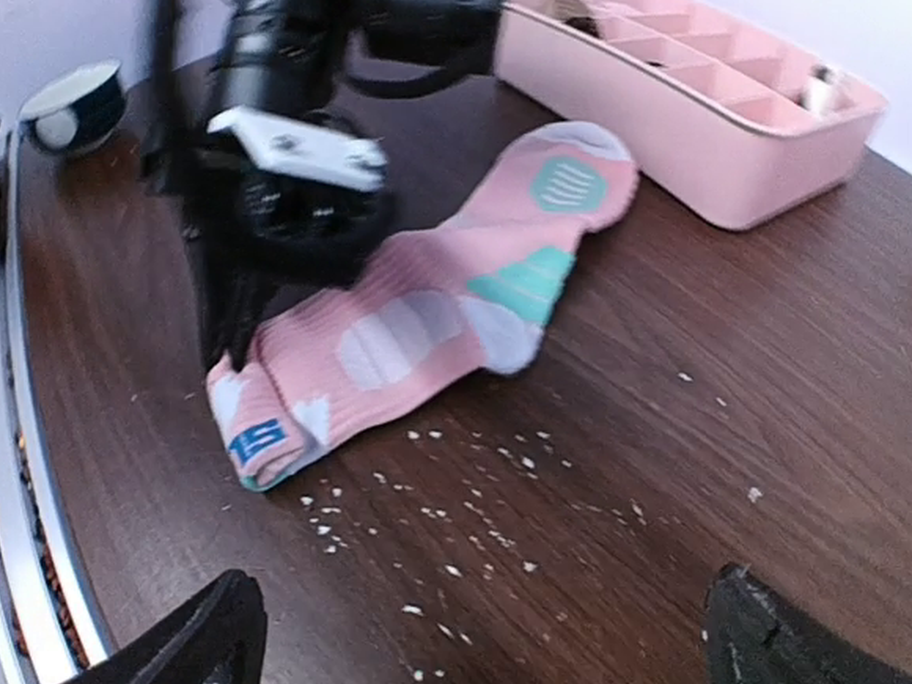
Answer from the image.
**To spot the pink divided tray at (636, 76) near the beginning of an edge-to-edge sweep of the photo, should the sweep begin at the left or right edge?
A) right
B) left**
A)

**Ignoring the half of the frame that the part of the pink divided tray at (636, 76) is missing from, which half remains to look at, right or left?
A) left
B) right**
B)

